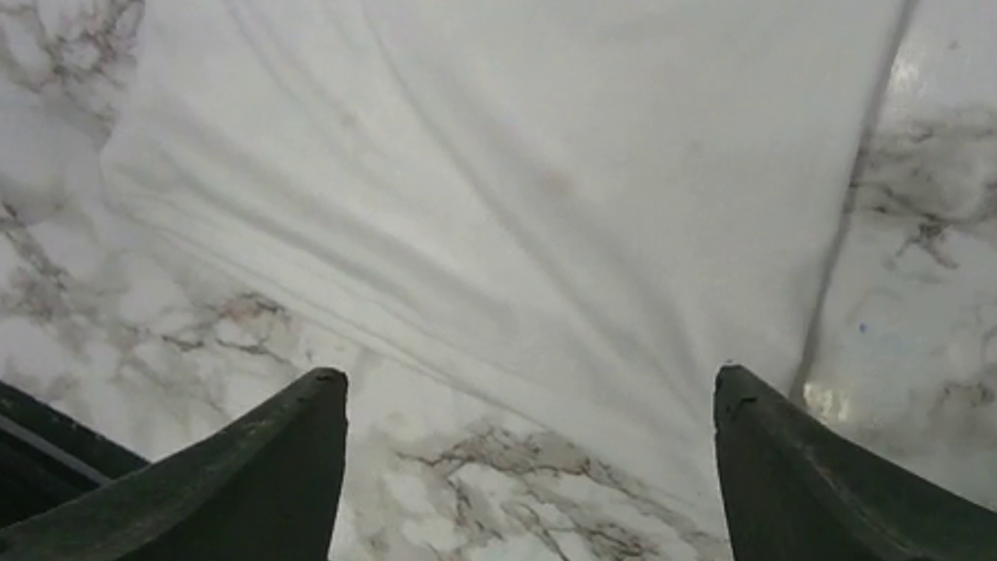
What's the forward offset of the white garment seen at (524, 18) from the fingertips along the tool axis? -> 17.2 centimetres.
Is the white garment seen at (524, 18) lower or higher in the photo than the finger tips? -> Higher.
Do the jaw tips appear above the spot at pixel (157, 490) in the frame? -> Yes.
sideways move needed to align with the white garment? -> 0.5 centimetres to the left.
